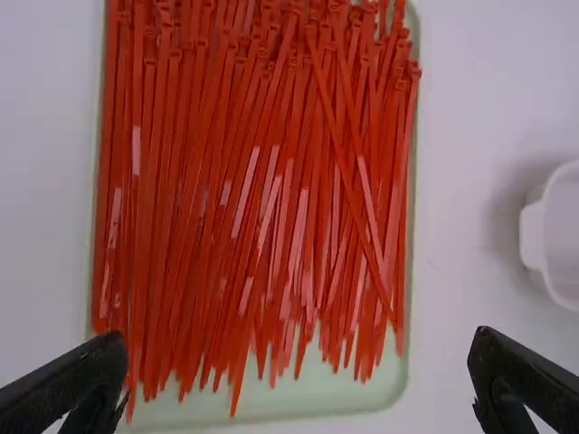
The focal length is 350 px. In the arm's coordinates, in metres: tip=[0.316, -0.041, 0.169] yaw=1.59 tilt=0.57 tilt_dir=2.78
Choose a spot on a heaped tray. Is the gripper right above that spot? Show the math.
Heaped tray: at (322, 392)
Where the gripper would land: (242, 280)
Gap right in the image ≈ 0.070 m
Gap up in the image ≈ -0.100 m
Image right, in the arm's axes = (cos(yaw), sin(yaw)) = (cos(1.59), sin(1.59)) = (-0.019, 1.000)
Image up, in the arm's axes = (-sin(yaw), cos(yaw)) = (-1.000, -0.019)
Move = gap right * image right + gap up * image up = 0.070 * (-0.019, 1.000) + (-0.100) * (-1.000, -0.019) = (0.099, 0.072) m
New position = tip + move = (0.316, -0.041) + (0.099, 0.072) = (0.415, 0.031) m
Distance to move = sqrt(0.099^2 + 0.072^2) = 0.122 m
Lined up (within 0.02 m)? 0.122 >= 0.02, so no
